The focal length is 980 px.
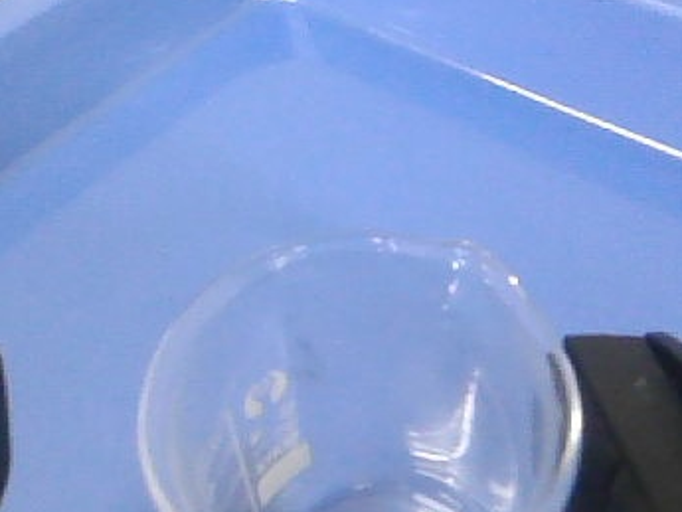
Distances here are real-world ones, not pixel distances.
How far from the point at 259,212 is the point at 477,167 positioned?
5.1cm

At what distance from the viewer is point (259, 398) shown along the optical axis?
0.152 metres

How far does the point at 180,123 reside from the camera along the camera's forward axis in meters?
0.243

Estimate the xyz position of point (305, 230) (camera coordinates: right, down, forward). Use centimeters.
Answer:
(-0.8, -0.6, 21.7)

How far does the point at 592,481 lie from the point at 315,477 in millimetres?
77

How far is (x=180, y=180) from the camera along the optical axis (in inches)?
9.09

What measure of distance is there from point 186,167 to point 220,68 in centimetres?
3.4

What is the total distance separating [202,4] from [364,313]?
132mm

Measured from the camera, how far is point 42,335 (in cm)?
20.2

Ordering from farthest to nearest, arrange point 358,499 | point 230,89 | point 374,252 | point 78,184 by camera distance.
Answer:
point 230,89 → point 78,184 → point 358,499 → point 374,252

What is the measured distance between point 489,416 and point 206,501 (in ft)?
0.138

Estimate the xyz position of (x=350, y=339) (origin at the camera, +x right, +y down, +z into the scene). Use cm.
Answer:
(0.1, 1.2, 15.0)

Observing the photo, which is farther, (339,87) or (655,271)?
(339,87)

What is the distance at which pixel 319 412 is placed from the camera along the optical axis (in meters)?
0.160

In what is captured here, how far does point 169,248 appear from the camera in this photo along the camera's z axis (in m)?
0.216

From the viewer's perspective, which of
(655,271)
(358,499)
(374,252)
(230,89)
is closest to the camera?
(374,252)

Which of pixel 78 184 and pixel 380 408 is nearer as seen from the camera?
pixel 380 408

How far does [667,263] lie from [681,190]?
16 mm

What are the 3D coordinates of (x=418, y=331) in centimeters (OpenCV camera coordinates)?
(1.1, 1.1, 14.8)

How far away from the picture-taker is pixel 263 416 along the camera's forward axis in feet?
0.506

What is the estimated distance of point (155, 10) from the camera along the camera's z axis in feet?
0.788

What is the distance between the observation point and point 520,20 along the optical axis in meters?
0.223

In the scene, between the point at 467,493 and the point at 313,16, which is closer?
the point at 467,493
